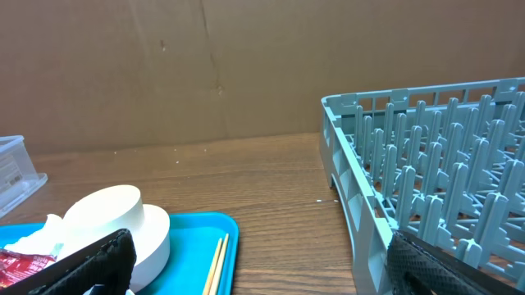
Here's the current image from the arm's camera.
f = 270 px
Prompt: What is the two-direction offset between the gripper axis and the red wrapper? Reply in plain English.
Response: Approximately 0.286 m left and 0.189 m down.

Prompt: fingertips to the red wrapper, forward component along the tool axis only? Reply in plain English.
Response: The red wrapper is 0.154 m ahead.

